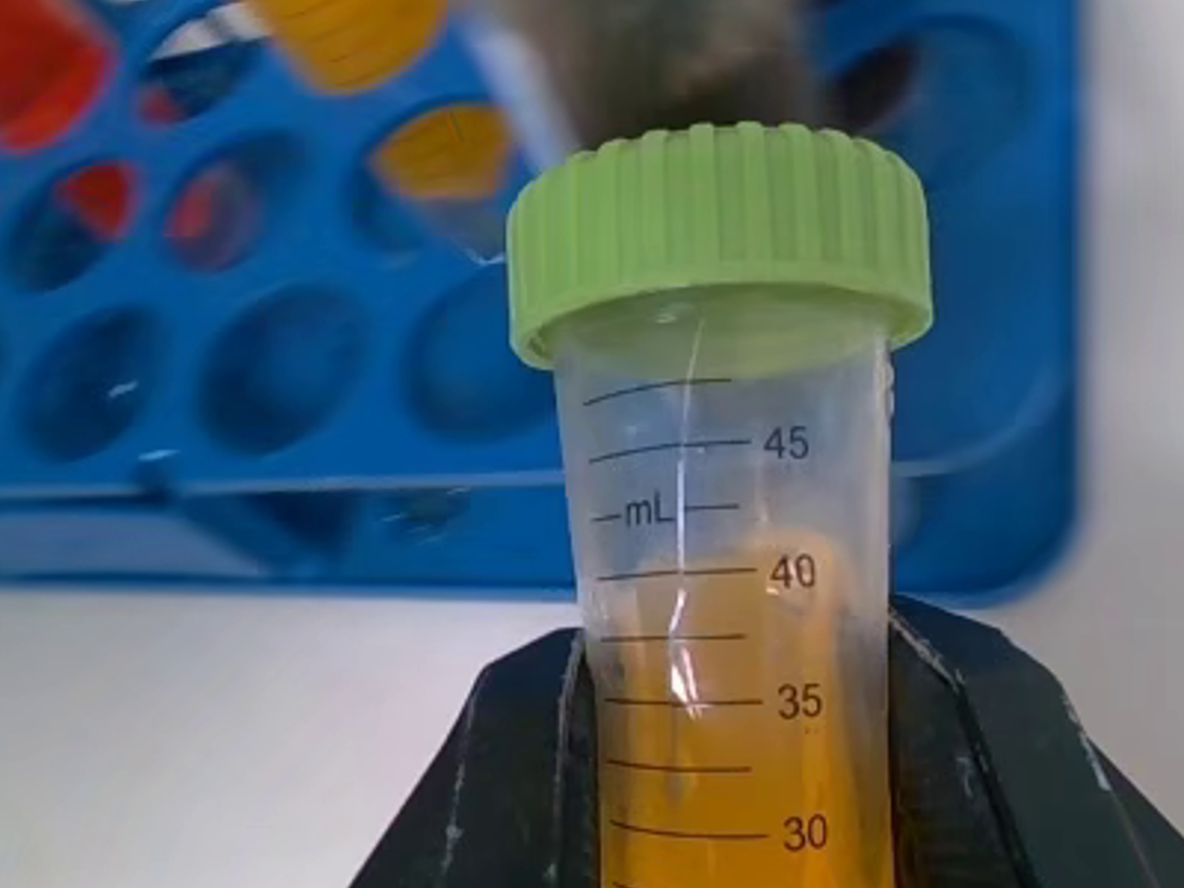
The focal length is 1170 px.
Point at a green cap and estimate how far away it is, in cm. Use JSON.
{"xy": [744, 205], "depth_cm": 8.1}
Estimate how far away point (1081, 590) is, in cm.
16.4
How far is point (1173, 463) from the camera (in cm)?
16.4
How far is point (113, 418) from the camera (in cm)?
17.9
